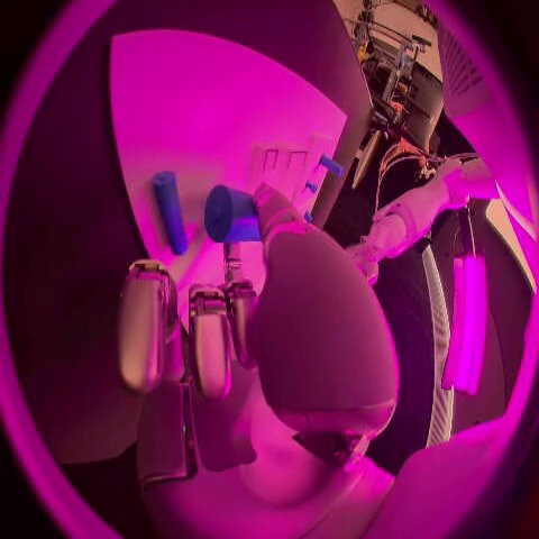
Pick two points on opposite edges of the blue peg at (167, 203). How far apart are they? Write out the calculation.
True span ≈ 4.7 cm
Edge pixels: (162, 172), (176, 254)
Span in pixels = √((176 − 162)² + (254 − 172)²) = 83 px
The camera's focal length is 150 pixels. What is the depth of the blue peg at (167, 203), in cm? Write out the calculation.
Distance = focal length × true span / span in pixels = 150 × 4.7 / 83 = 8.5 cm
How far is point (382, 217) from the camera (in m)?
0.322
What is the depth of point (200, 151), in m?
0.087
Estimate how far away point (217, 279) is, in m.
0.191
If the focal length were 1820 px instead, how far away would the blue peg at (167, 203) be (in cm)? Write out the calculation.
Distance = focal length × true span / span in pixels = 1820 × 4.7 / 83 = 103.1 cm
